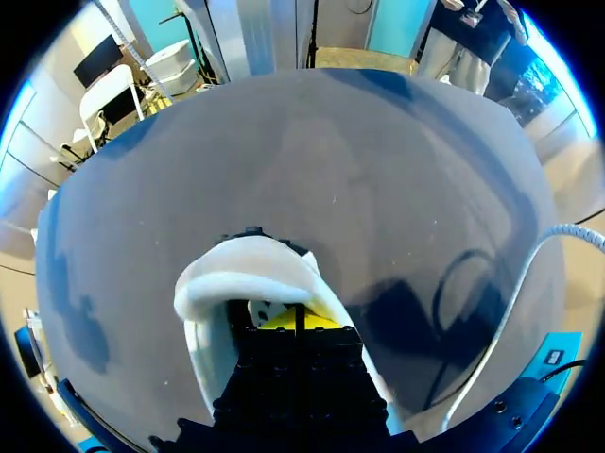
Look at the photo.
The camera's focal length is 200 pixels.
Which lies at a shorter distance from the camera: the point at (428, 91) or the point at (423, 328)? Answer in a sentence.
In the comparison between the point at (428, 91) and the point at (423, 328), the closer to the camera is the point at (423, 328).
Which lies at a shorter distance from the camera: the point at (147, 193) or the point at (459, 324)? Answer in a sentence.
In the comparison between the point at (147, 193) and the point at (459, 324), the closer to the camera is the point at (459, 324).
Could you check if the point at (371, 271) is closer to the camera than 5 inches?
no
